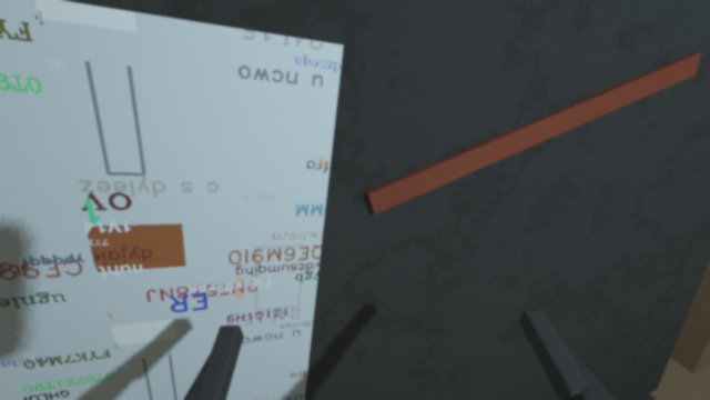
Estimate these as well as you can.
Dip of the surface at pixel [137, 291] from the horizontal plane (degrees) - 0°
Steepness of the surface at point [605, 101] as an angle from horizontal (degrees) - 1°
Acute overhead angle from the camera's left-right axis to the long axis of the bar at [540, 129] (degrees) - 17°
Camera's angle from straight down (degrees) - 32°
